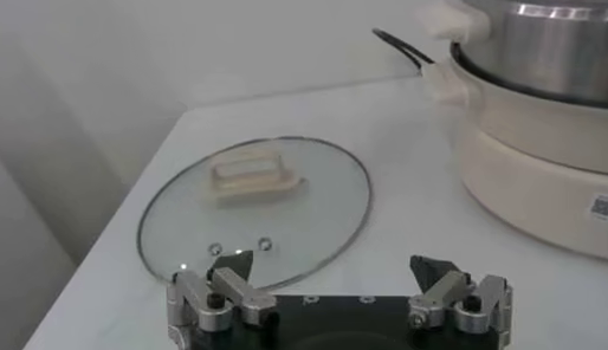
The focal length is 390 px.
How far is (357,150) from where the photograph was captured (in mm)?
528

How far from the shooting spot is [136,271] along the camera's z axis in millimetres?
412

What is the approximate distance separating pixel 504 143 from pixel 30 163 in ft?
3.040

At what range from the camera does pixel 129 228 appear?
47.7 centimetres

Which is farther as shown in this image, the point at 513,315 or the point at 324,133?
the point at 324,133

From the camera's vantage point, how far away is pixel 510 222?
353mm

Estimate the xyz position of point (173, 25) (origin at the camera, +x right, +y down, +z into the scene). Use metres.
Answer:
(-0.222, -0.254, 0.659)

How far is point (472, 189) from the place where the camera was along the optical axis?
1.266ft

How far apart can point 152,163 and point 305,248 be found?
1.069 feet

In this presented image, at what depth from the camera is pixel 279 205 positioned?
0.453 m

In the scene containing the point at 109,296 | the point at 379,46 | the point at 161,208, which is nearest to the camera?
the point at 109,296

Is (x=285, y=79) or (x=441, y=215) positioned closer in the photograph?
(x=441, y=215)

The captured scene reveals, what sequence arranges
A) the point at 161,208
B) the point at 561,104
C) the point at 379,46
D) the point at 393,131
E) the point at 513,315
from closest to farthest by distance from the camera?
the point at 561,104, the point at 513,315, the point at 161,208, the point at 393,131, the point at 379,46

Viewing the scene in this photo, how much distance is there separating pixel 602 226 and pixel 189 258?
36.8 cm

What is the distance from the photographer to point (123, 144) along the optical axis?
31.76 inches

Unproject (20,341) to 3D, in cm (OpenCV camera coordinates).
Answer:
(-50.4, 29.5, 70.3)

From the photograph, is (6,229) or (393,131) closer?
(393,131)

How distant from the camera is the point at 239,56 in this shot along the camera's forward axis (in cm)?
68.4

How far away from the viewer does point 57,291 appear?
79.9cm

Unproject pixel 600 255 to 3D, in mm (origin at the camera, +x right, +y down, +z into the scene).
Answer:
(239, 65, 306)

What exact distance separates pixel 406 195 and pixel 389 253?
88 millimetres

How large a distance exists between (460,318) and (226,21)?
62.0cm

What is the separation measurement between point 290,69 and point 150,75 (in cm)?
25.7
